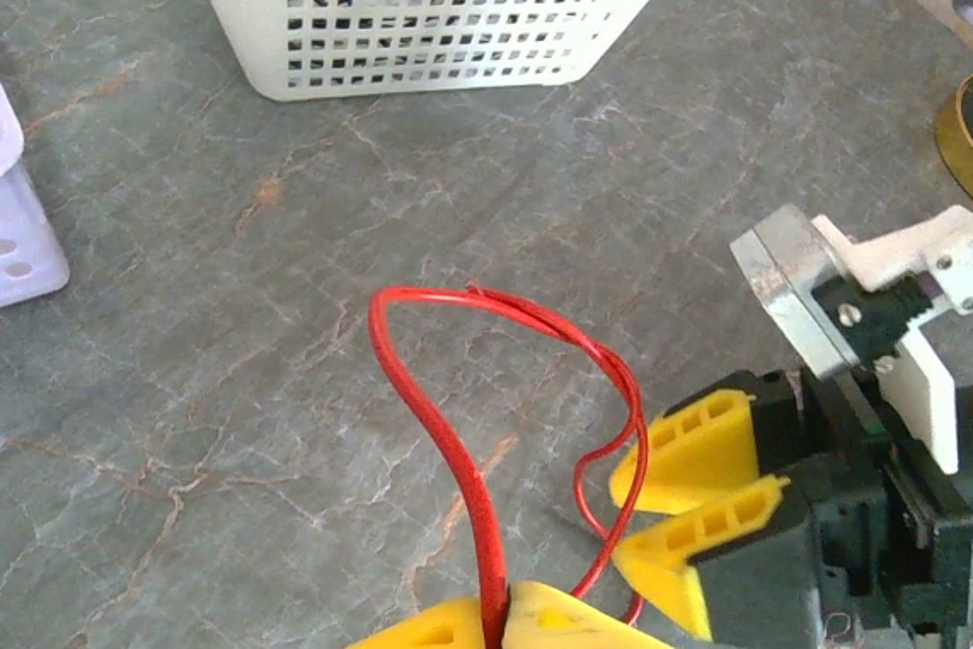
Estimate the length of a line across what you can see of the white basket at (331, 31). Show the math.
Real size ≈ 20.0 cm
Opposite edges: (227, 34), (619, 34)
Apparent size = 619 − 227 = 392 px
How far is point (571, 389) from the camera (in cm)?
31.0
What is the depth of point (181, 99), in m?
0.336
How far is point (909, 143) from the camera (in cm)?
45.6
